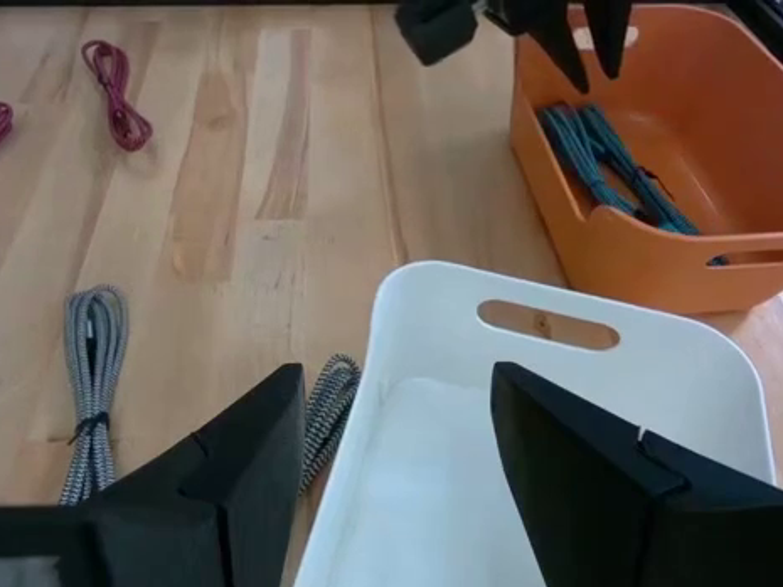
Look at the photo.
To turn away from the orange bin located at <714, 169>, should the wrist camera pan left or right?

left

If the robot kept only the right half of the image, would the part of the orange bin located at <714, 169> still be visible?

yes

